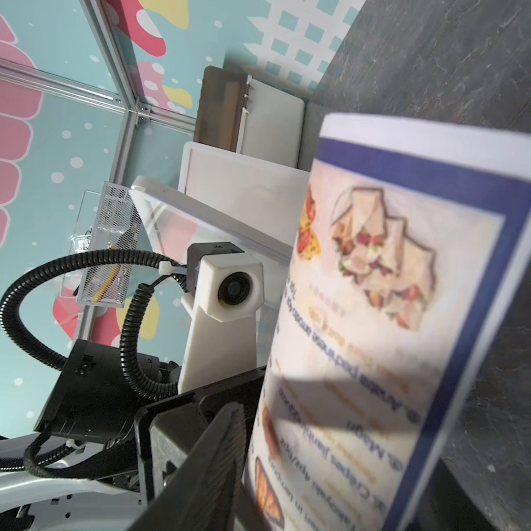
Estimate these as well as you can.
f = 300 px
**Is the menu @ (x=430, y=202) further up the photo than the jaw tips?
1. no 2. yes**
2

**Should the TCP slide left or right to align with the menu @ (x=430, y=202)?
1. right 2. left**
1

